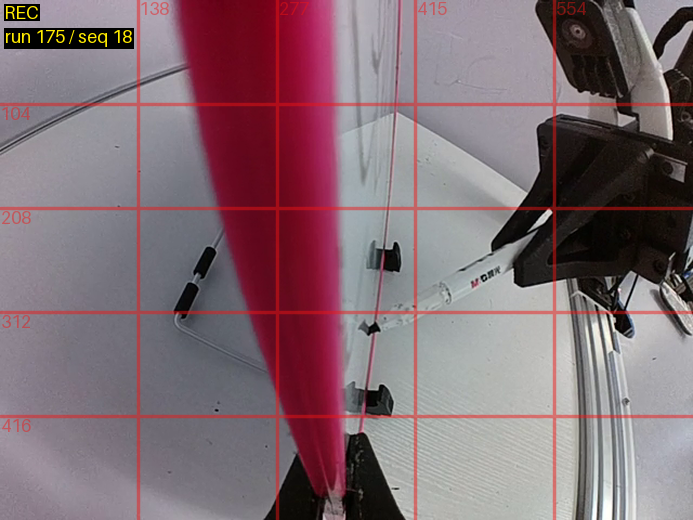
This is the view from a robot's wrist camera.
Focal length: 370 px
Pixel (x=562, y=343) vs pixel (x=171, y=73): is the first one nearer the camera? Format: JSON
{"value": true}

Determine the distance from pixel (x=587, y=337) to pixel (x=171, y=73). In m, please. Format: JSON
{"value_m": 0.727}

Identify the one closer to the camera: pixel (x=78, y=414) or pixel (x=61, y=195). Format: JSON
{"value": "pixel (x=78, y=414)"}

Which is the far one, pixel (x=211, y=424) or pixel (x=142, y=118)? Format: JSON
{"value": "pixel (x=142, y=118)"}

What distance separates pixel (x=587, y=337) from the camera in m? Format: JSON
{"value_m": 0.409}

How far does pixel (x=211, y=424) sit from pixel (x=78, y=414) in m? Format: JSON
{"value_m": 0.091}

